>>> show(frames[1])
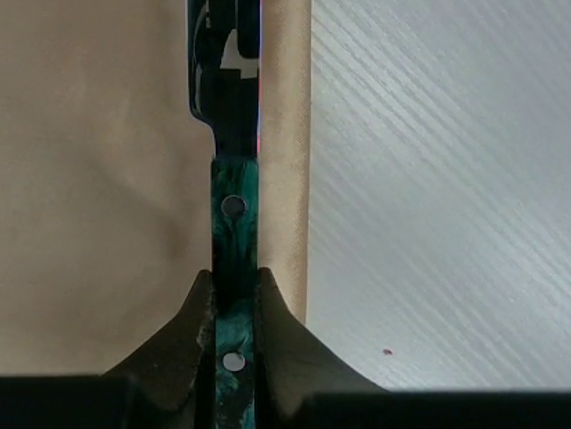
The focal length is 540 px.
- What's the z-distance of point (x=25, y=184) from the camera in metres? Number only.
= 0.141
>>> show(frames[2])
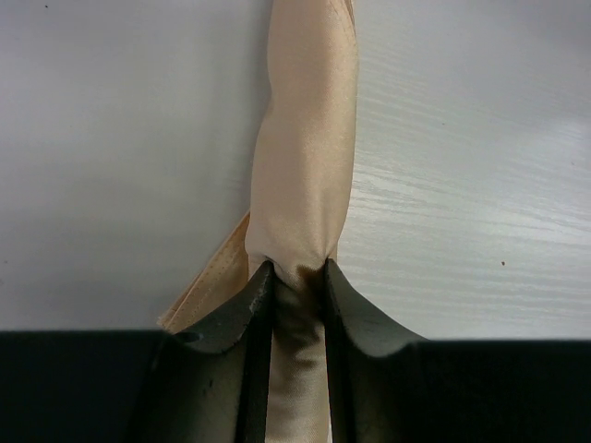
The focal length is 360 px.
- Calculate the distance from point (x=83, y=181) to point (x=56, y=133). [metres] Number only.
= 0.021
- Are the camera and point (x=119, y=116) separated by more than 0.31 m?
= No.
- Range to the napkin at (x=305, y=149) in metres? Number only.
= 0.137
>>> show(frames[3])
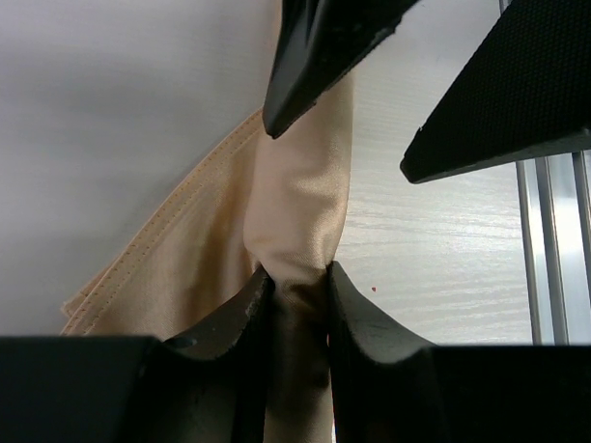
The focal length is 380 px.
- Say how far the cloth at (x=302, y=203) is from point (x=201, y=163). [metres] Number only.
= 0.047
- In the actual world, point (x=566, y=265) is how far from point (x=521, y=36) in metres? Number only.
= 0.159
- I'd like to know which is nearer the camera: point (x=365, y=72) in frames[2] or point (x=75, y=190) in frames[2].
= point (x=75, y=190) in frames[2]
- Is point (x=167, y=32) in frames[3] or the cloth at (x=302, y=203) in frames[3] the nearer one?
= cloth at (x=302, y=203) in frames[3]
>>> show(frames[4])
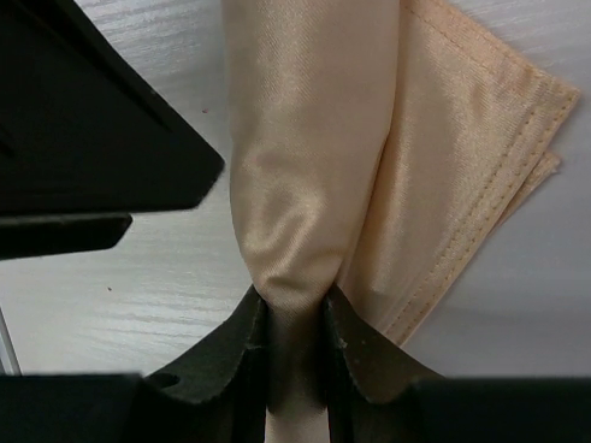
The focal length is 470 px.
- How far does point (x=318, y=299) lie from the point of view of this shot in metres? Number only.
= 0.122
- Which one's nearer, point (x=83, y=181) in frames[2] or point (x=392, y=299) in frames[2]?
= point (x=83, y=181) in frames[2]
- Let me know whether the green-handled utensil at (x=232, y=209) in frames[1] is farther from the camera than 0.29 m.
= No.
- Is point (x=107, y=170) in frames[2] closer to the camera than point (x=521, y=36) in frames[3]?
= No.
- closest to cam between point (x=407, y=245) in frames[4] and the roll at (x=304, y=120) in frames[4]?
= roll at (x=304, y=120) in frames[4]
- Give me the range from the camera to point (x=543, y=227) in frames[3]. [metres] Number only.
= 0.204
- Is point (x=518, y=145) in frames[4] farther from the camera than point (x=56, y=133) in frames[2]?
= No.
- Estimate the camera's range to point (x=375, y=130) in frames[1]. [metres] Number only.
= 0.162
